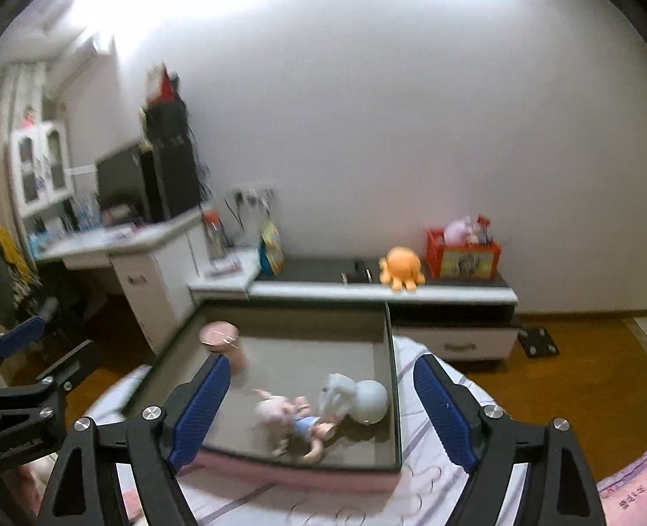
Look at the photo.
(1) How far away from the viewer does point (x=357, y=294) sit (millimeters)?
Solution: about 1025 millimeters
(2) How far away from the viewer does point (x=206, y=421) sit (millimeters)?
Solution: about 81 millimeters
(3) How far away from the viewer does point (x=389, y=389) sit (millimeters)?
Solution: about 240 millimeters
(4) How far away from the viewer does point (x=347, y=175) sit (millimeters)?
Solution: about 1196 millimeters
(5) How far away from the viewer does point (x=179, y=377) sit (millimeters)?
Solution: about 296 millimeters
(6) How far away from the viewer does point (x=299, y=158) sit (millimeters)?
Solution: about 1194 millimeters
